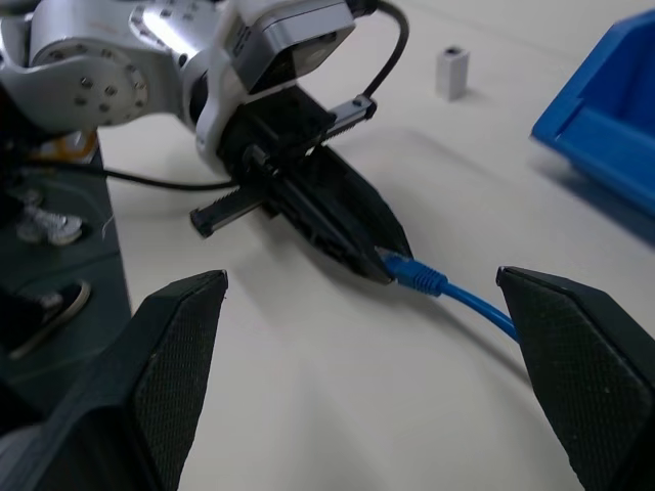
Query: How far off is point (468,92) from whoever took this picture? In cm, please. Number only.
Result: 31.6
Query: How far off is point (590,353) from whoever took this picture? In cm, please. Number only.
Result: 6.8
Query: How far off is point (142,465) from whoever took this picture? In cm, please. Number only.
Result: 6.0
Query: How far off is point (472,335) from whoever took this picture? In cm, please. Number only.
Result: 18.4
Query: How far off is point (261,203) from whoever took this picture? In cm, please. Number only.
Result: 20.0
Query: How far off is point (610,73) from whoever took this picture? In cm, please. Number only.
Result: 21.2
